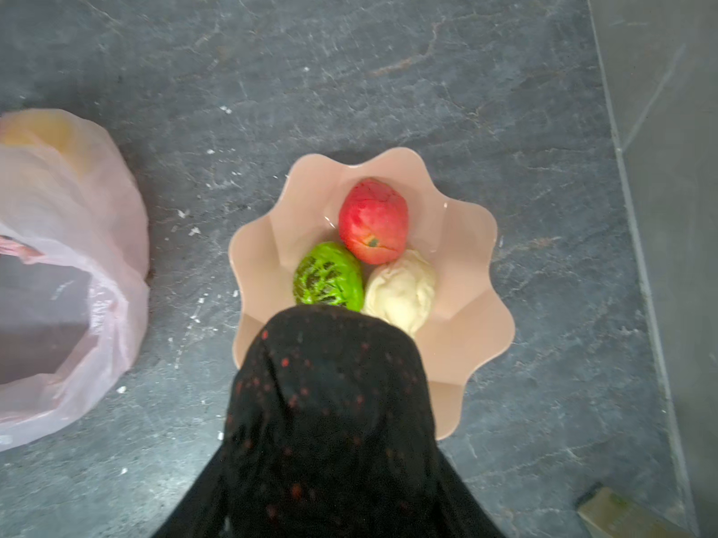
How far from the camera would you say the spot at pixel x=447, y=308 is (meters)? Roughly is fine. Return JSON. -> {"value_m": 0.32}
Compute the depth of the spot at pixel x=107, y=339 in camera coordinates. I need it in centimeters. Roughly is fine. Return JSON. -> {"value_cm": 22}
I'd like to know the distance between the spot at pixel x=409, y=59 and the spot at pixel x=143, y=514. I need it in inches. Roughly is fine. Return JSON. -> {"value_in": 22}
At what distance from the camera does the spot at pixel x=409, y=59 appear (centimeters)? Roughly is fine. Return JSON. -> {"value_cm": 39}
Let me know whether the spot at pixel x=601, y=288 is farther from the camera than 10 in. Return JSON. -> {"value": true}
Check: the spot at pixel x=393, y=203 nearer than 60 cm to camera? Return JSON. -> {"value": true}
